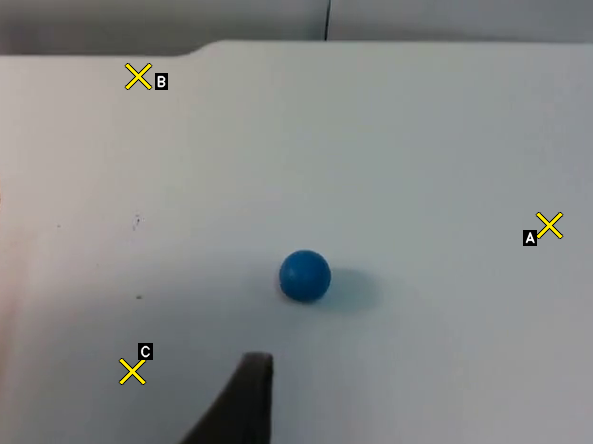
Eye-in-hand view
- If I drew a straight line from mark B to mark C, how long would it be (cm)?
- Straight-line distance, mark B to mark C: 30.7 centimetres.
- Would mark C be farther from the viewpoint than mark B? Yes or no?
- no
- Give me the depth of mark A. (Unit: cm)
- Relative to the camera, mark A sits at a depth of 51.0 centimetres.
